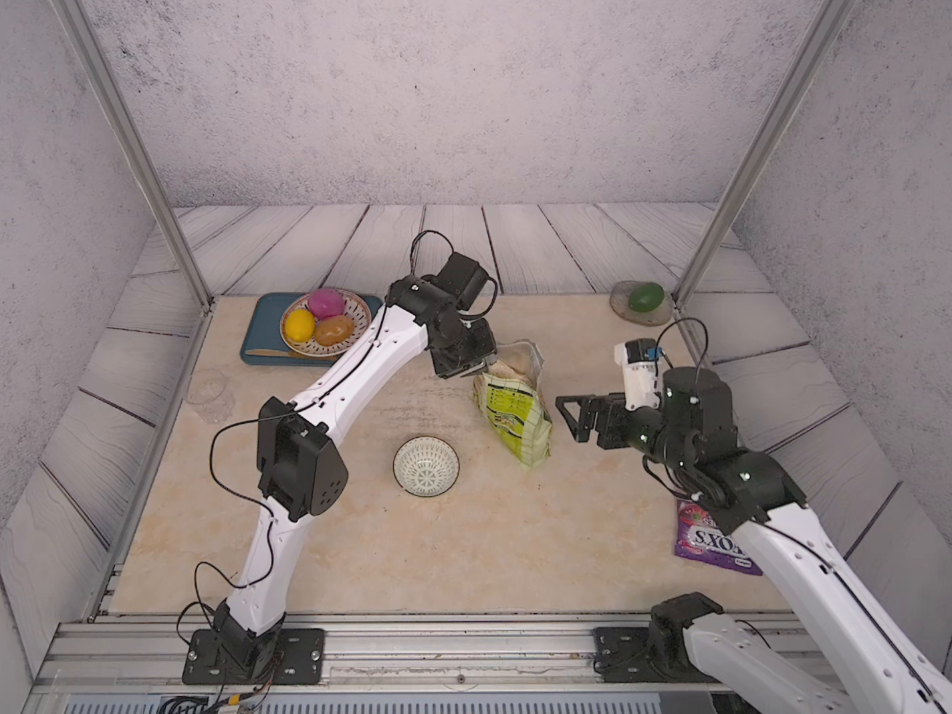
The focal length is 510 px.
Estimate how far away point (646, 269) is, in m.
1.215
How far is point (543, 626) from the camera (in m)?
0.790
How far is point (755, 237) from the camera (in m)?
1.011
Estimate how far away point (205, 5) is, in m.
0.801
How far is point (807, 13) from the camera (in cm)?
81.0
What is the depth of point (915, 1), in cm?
67.8
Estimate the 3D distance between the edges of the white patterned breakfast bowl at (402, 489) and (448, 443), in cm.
11.8
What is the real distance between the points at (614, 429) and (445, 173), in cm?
61.4
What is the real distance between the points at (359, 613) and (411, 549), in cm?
12.6
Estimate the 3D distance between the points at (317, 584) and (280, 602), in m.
0.181
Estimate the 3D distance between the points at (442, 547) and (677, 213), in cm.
85.1
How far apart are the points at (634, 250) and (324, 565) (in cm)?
94.2
